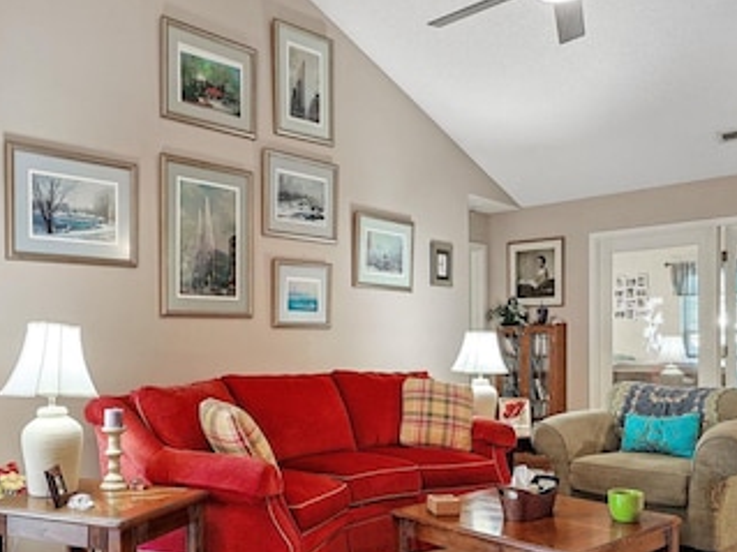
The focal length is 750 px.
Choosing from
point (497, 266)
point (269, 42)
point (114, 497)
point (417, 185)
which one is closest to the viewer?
point (114, 497)

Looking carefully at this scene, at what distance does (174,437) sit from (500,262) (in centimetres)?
442

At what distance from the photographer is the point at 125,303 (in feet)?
12.2

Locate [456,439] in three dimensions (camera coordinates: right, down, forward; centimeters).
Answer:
(49, 94, 428)

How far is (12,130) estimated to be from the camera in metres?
3.31

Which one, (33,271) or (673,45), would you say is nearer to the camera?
(33,271)

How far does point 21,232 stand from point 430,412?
2423 millimetres

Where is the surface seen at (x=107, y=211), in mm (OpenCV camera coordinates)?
(-1308, -321, 3659)

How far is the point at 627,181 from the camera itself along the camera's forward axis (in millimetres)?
6094

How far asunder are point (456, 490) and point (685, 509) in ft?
3.65

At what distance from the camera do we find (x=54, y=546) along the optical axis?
3309 mm

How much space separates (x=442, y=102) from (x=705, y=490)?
10.5 ft

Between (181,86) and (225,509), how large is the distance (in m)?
2.35

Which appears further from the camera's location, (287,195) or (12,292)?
(287,195)

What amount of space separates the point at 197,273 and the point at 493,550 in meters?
2.18

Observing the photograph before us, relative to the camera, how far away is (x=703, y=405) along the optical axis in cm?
450

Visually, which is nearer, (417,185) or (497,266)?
(417,185)

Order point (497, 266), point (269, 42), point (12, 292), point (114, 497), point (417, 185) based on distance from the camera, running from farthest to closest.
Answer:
point (497, 266), point (417, 185), point (269, 42), point (12, 292), point (114, 497)

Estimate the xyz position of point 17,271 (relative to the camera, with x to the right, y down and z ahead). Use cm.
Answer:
(-160, -2, 327)

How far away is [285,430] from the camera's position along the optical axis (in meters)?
3.86

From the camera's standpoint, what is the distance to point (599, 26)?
4.61 metres

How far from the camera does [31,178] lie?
3346mm

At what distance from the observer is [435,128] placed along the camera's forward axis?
6016 mm
